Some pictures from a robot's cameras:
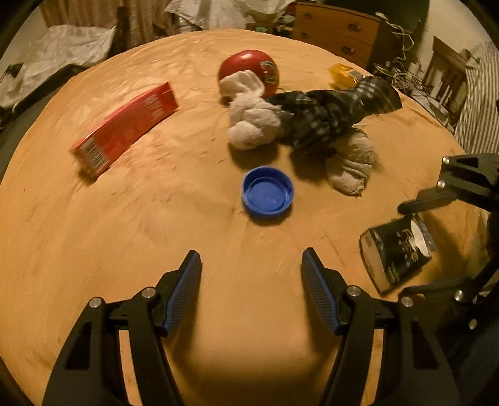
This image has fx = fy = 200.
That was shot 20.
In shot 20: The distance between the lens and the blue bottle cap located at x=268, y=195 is 14 centimeters.
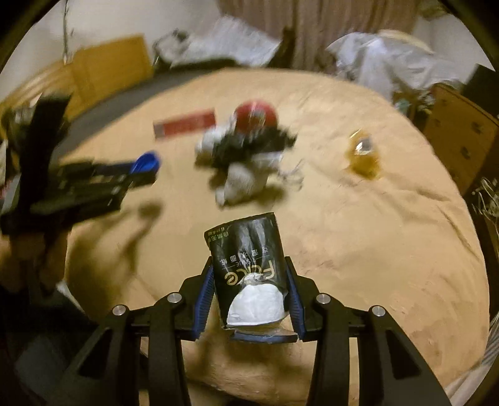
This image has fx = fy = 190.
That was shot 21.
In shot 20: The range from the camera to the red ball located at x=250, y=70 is 17 centimeters.
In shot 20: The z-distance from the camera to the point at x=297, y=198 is 14 centimeters.
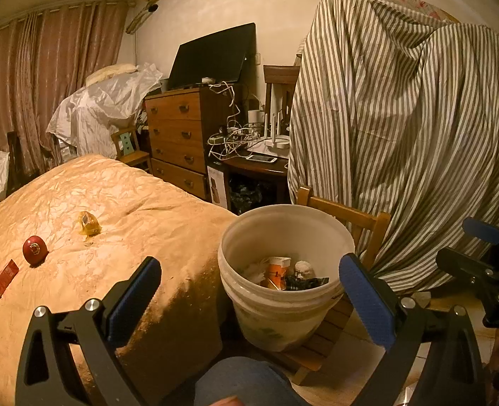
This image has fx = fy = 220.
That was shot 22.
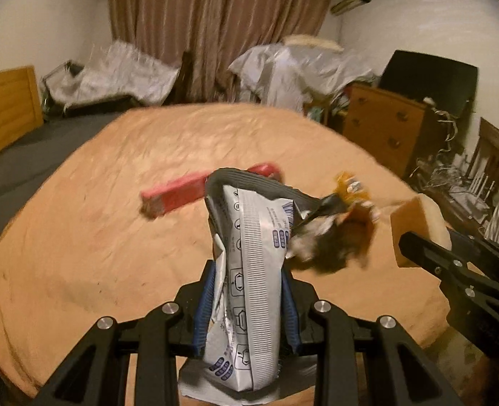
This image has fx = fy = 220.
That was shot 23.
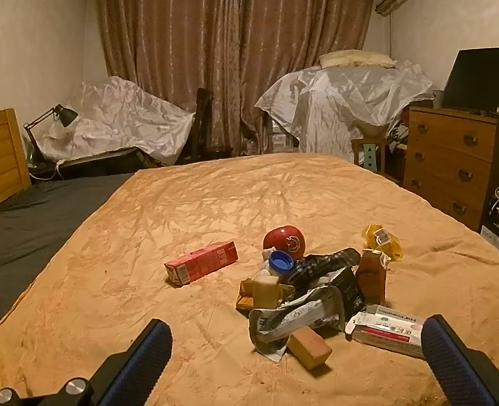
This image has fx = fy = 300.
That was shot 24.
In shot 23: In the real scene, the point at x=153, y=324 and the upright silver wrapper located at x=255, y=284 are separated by 5 centimeters, point to point.
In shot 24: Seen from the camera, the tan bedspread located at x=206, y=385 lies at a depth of 30 centimeters.
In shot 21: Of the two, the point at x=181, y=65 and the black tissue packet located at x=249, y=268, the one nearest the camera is the black tissue packet located at x=249, y=268.
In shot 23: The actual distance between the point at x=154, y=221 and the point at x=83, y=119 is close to 123 centimeters.
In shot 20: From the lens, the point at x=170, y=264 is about 11 centimeters away.
